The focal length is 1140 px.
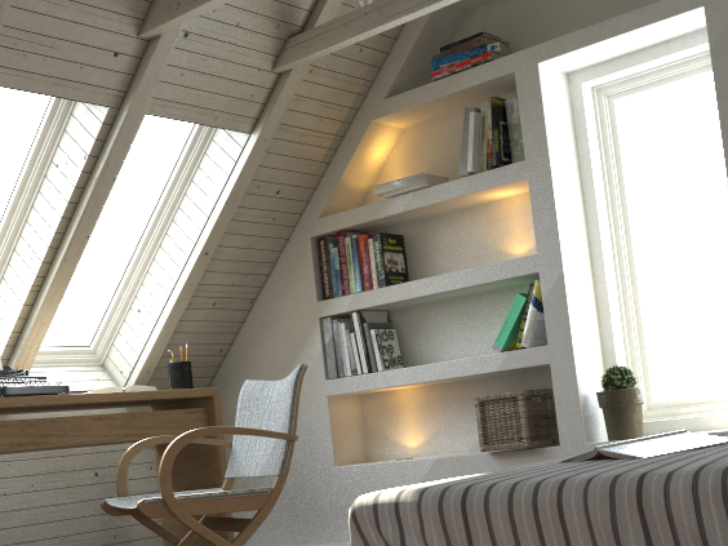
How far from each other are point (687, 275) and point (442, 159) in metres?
1.07

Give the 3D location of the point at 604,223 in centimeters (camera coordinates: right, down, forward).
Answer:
(86, -17, 408)

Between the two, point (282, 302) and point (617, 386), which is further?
point (282, 302)

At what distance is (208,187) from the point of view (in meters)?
4.33

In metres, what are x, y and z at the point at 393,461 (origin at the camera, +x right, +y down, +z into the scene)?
(0.11, 0.73, 4.33)

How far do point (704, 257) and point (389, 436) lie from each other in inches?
56.8

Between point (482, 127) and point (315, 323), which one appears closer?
point (482, 127)

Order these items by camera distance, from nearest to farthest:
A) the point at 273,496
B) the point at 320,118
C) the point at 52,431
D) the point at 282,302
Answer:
the point at 273,496 < the point at 52,431 < the point at 320,118 < the point at 282,302

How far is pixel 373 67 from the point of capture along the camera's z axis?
174 inches

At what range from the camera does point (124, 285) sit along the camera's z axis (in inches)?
179

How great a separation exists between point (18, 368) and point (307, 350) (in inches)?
45.6

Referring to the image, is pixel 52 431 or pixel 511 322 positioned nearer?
pixel 52 431

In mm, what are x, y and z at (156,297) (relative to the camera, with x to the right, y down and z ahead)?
(-823, 100, 4502)

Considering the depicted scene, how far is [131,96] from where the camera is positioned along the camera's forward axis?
370 centimetres

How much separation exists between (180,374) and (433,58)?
4.98 feet

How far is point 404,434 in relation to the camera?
4552 millimetres

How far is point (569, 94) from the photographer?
4.15 m

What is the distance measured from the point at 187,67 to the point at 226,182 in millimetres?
573

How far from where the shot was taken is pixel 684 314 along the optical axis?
157 inches

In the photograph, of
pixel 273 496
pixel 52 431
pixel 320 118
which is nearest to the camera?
pixel 273 496

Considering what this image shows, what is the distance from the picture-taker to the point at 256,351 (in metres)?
4.82

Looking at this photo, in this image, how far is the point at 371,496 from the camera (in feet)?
6.66

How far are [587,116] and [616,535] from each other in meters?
2.64
